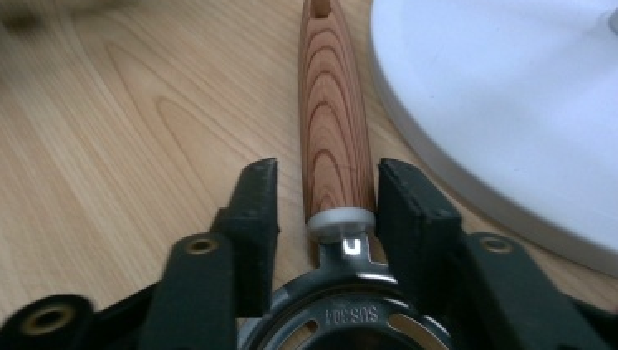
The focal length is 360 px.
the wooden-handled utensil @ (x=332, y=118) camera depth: 118 mm
